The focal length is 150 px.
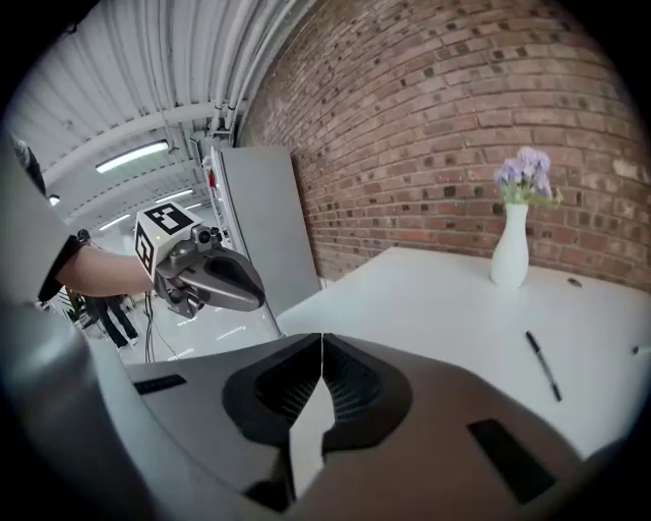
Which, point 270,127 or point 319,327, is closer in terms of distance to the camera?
point 319,327

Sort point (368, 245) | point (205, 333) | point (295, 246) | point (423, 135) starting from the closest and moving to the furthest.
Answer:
point (423, 135)
point (368, 245)
point (295, 246)
point (205, 333)

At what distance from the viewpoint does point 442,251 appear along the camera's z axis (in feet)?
1.863

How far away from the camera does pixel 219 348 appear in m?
1.225

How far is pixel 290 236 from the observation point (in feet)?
3.933

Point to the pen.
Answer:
(542, 362)

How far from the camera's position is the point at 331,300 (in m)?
0.421

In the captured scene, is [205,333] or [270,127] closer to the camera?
[270,127]

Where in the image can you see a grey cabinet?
(260, 225)

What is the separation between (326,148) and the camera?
2.808 feet

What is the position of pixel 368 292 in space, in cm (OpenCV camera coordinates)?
(12.4, 9.3, 41.9)

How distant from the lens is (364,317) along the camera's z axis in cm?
33.2

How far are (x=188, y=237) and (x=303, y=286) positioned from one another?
1224 millimetres

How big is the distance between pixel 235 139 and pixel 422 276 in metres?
3.541

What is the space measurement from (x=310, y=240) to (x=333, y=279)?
1.361 feet

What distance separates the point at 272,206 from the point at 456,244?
1124mm

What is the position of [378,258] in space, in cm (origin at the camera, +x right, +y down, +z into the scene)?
(22.6, -0.3, 62.1)

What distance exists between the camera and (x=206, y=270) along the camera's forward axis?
0.542ft

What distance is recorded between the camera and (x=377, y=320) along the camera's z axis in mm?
316
